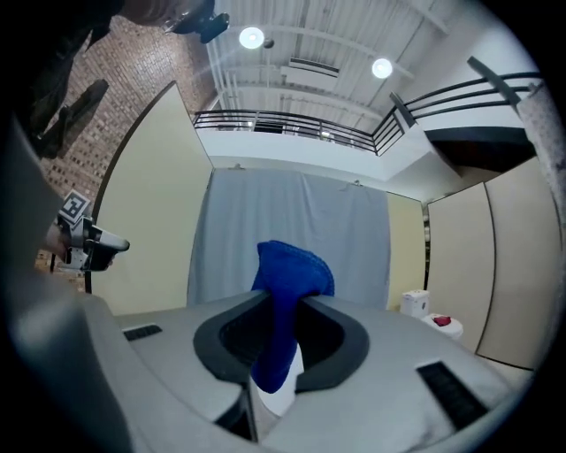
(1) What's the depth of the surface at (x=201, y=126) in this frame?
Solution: About 2.26 metres
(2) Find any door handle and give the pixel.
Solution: No door handle in this image
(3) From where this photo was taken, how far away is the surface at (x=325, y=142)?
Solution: About 2.19 metres
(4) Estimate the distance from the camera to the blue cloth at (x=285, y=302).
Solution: About 0.08 metres
